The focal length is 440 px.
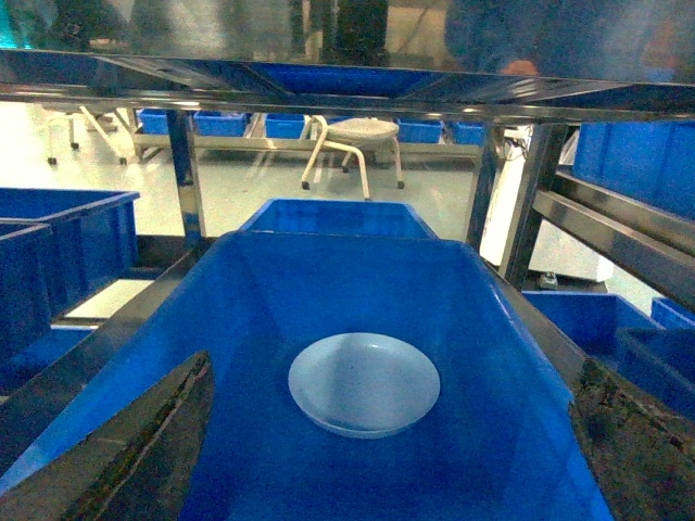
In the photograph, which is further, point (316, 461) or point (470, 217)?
point (470, 217)

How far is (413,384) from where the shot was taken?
548 millimetres

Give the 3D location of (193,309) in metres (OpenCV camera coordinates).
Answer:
(-0.163, 0.040, 0.444)

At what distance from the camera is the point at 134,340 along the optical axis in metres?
0.341

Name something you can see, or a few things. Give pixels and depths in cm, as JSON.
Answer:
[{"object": "dark-blue crate", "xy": [456, 294], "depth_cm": 58.5}]

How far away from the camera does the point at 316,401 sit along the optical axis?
1.714 ft

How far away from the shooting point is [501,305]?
1.396ft

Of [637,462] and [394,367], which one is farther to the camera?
[394,367]

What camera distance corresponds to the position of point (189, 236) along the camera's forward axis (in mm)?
1030

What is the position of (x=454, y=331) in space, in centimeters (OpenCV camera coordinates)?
(13.6, 8.3, 58.9)

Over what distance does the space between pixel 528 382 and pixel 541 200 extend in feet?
2.268

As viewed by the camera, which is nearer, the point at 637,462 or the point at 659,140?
the point at 637,462

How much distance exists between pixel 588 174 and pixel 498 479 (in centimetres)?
78.1

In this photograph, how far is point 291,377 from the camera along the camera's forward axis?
0.537m

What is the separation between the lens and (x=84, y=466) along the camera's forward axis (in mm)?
66

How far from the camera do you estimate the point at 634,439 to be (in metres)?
0.080

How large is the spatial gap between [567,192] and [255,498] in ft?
2.688

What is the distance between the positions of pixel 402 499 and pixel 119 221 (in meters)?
0.844
